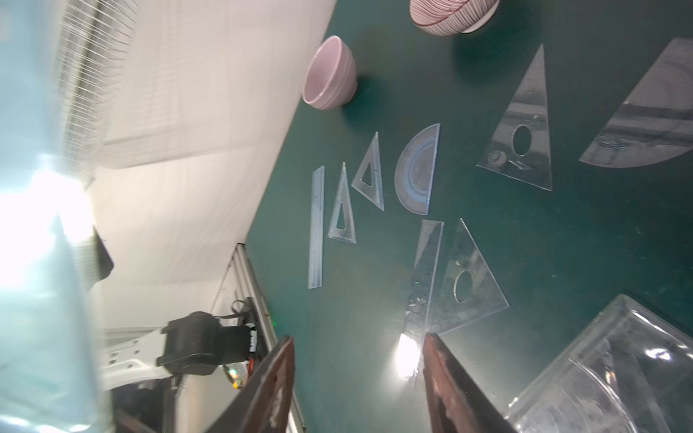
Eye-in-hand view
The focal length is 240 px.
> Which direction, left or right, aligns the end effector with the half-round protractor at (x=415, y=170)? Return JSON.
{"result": "right"}
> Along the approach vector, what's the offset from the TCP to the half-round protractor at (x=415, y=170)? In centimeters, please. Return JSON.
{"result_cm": 23}
